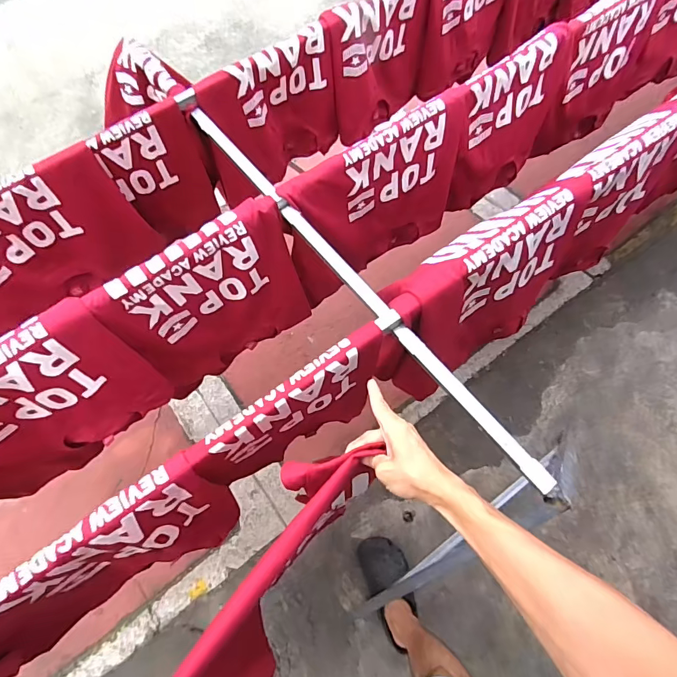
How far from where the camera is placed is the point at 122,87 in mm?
996

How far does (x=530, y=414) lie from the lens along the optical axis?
1213mm

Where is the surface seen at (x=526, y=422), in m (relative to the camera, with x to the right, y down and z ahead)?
(0.535, 0.239, 1.208)

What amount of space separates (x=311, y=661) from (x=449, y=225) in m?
1.41

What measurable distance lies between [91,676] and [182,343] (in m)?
0.93

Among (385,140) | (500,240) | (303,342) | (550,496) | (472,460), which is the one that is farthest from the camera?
(303,342)

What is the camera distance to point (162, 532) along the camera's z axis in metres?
0.59

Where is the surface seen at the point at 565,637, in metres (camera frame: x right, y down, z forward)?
(0.172, 0.226, 0.322)

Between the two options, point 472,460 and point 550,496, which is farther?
point 472,460

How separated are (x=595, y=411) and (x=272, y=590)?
3.308 feet

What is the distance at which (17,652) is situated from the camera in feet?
2.03

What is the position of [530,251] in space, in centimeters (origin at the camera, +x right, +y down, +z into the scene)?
(32.7, -14.7, 72.1)

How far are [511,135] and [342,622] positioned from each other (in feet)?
4.10

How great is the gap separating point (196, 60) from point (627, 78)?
168.1 centimetres

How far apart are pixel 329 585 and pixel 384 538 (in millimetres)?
184

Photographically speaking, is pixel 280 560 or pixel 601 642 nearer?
pixel 601 642

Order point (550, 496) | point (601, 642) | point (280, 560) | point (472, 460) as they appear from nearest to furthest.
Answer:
1. point (601, 642)
2. point (280, 560)
3. point (550, 496)
4. point (472, 460)

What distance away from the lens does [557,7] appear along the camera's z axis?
132.9 centimetres

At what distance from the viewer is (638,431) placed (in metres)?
1.18

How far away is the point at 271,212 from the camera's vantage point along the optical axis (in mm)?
714

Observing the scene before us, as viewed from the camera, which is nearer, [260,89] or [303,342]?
[260,89]

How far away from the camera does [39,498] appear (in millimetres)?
1261

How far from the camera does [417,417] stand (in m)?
1.23
